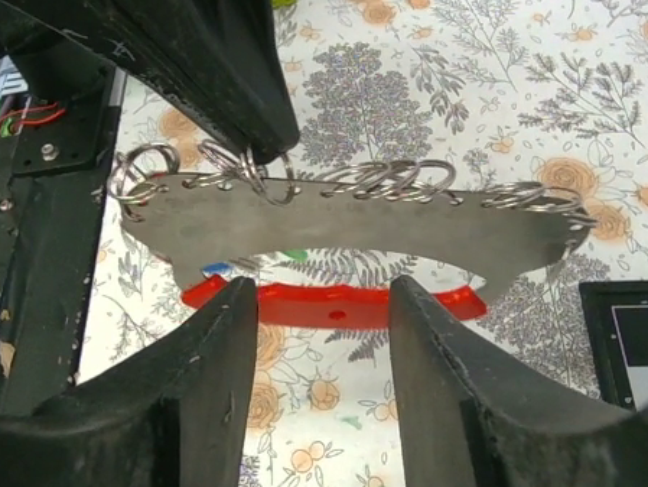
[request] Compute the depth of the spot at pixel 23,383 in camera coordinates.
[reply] 39.7 cm
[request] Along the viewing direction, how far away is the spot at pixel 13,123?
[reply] 53.7 cm
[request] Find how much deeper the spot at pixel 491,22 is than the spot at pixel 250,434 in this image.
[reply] 17.0 cm
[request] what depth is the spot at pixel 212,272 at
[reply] 22.0 cm
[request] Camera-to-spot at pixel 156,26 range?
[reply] 14.1 cm
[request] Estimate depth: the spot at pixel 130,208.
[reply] 18.8 cm
